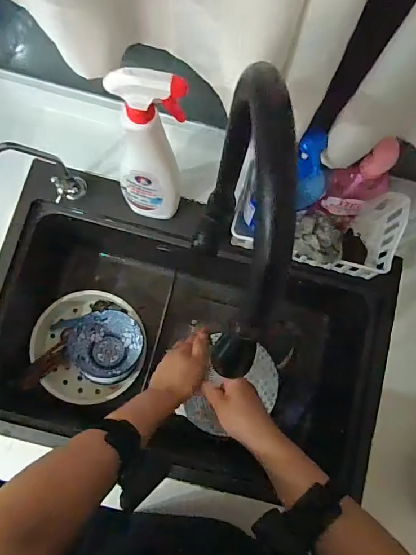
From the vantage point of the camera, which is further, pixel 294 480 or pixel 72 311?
pixel 72 311

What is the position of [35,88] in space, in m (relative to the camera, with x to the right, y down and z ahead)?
(-0.296, -0.319, 0.680)

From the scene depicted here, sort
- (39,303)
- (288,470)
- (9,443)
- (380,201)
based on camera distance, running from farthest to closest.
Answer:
(39,303)
(380,201)
(9,443)
(288,470)

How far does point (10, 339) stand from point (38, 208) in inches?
9.49

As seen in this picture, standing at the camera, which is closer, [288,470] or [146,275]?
[288,470]

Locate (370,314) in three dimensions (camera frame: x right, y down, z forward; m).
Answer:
(0.292, 0.070, 0.683)

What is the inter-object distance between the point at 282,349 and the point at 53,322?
49.9 centimetres

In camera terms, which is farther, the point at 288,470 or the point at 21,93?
the point at 21,93

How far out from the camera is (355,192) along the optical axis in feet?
1.841

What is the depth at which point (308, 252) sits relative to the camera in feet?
1.976

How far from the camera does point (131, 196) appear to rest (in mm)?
621

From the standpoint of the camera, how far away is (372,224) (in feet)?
2.236

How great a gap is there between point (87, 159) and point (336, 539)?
71.1 centimetres

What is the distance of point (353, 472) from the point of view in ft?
2.028

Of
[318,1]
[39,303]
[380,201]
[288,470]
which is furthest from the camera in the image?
[39,303]

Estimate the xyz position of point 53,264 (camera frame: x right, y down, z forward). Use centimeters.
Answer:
(-30.2, -2.1, 74.9)

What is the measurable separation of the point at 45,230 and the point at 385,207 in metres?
0.602

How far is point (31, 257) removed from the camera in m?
0.696

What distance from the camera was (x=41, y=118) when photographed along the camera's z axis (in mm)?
689

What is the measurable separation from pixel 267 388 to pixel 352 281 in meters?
0.267

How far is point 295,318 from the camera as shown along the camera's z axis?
0.823 metres

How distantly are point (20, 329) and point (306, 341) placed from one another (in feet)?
1.868

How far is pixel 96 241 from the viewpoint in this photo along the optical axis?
2.698 ft
